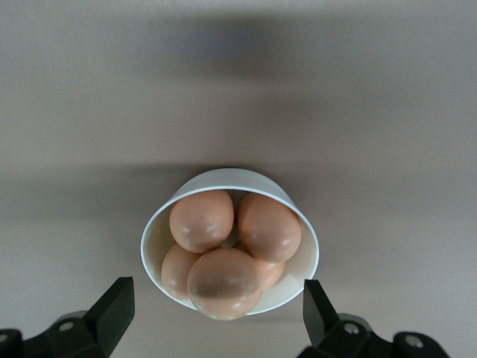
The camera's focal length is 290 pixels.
Input: From this vantage point, how far off is the white bowl? Tell me briefly.
Output: Approximately 174 mm.
Input: Determine the physical width of the egg near (201, 218). Tell me briefly.
Output: roughly 39 mm
Input: Estimate the distance that separates the white bowl near (239, 182) and the egg near (201, 218). Tell me briefly.
Output: About 31 mm, straight-line.
